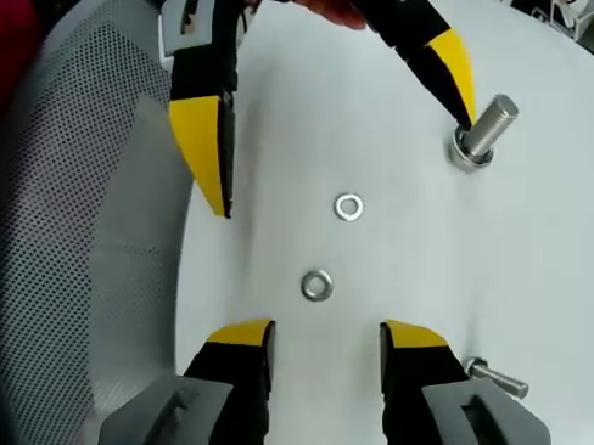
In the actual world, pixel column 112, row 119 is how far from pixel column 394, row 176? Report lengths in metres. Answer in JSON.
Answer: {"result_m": 0.217}
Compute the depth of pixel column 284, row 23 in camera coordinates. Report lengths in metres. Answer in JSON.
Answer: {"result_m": 0.236}
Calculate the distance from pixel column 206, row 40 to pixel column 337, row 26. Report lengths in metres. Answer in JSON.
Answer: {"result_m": 0.224}
